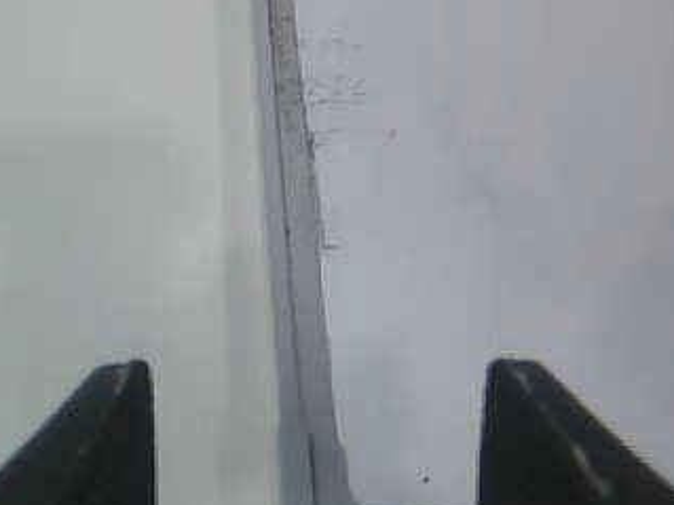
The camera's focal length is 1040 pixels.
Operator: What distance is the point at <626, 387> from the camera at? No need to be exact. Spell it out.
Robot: thirty-four centimetres
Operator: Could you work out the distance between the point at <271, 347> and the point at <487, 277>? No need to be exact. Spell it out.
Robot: eight centimetres
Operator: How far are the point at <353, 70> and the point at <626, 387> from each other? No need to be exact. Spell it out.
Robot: sixteen centimetres
